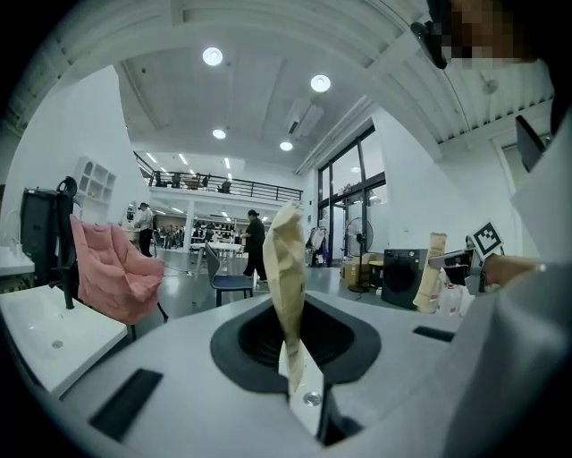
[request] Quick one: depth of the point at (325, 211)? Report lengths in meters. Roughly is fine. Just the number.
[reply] 5.4
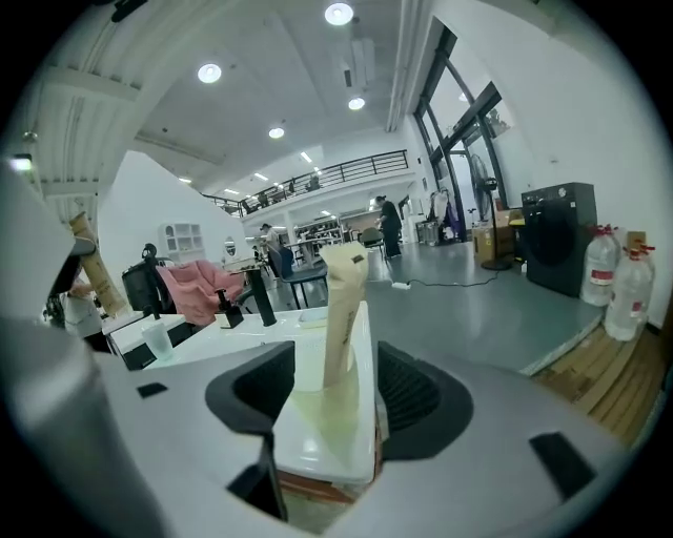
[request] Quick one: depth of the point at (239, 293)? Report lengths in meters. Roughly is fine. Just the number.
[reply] 1.4
